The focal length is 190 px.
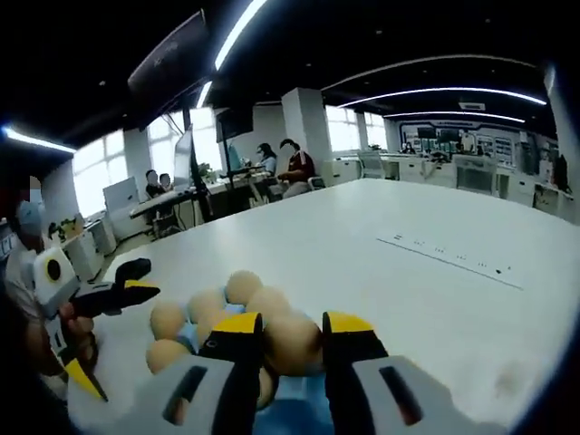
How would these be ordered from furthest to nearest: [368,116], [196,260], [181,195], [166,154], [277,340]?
[368,116] > [166,154] > [181,195] > [196,260] > [277,340]

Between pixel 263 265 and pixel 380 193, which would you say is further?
pixel 380 193

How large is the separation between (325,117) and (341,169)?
6.011ft

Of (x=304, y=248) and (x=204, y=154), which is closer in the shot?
(x=304, y=248)

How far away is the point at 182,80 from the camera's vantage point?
0.478 meters

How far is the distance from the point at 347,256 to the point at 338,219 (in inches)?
7.02

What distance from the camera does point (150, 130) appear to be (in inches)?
122.07

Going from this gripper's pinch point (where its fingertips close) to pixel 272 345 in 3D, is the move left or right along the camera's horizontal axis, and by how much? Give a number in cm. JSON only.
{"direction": "left", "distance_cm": 2.4}

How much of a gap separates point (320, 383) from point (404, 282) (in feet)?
0.566

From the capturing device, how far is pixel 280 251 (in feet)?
1.124

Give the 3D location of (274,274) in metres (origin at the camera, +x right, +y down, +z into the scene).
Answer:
(-0.028, 0.073, 0.277)

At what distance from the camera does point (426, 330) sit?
130 mm

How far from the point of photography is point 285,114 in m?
4.040

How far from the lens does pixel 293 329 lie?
10.6 centimetres

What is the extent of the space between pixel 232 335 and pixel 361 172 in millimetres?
3190

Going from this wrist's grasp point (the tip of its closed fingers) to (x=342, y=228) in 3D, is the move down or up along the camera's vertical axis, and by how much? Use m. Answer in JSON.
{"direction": "up", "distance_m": 0.047}

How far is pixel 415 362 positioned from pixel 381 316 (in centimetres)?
6.7

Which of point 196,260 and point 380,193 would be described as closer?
point 196,260

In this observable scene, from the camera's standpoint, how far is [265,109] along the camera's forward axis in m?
4.331

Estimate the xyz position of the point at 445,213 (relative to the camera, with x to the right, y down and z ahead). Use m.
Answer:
(0.396, -0.030, 0.381)

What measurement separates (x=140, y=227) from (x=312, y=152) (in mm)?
4329

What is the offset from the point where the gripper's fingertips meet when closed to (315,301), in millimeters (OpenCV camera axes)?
(15, 34, 82)

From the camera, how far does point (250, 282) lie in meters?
0.185

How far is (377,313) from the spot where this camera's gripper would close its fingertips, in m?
0.097

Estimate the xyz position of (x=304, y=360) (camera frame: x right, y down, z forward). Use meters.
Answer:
(0.007, 0.081, 0.094)

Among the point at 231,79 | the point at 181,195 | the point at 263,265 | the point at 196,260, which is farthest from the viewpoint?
the point at 231,79

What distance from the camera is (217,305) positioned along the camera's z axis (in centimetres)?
15.9
